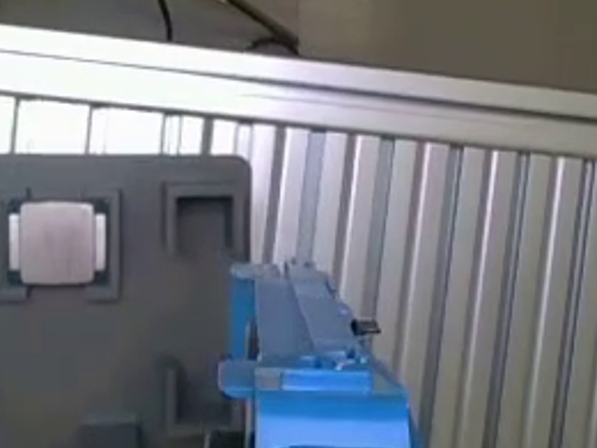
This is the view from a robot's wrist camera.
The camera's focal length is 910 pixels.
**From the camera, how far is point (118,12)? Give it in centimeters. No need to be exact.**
122 cm.

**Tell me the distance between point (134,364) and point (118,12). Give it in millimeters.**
835 mm.

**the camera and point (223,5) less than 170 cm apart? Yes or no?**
Yes.

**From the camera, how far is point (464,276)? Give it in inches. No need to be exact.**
21 in.

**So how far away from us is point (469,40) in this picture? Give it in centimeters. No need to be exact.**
136 cm.

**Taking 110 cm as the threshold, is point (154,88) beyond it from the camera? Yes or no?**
No.

